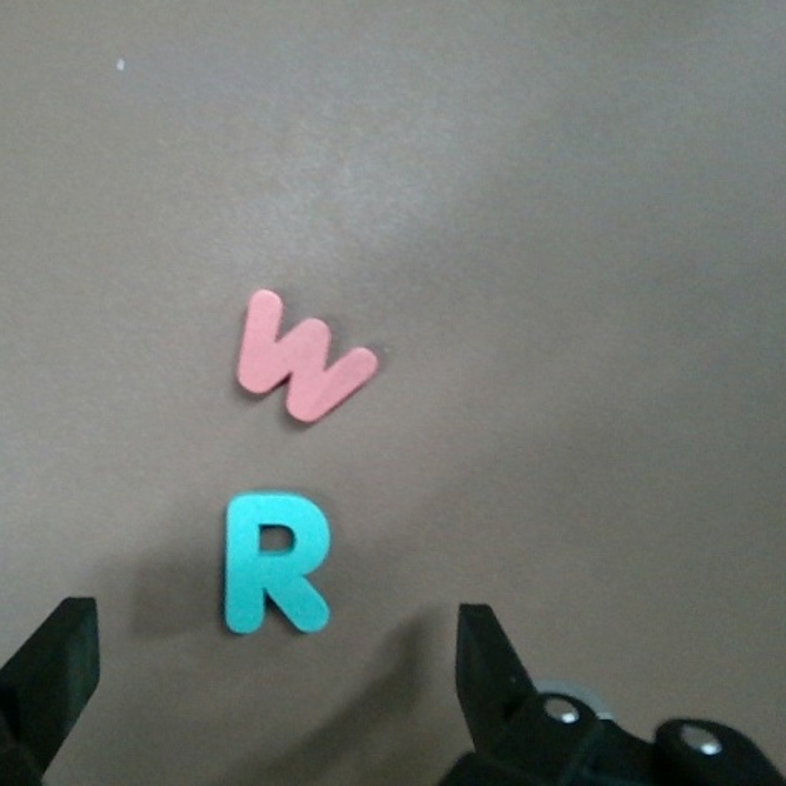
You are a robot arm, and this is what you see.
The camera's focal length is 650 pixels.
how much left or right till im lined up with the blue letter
0.004 m to the left
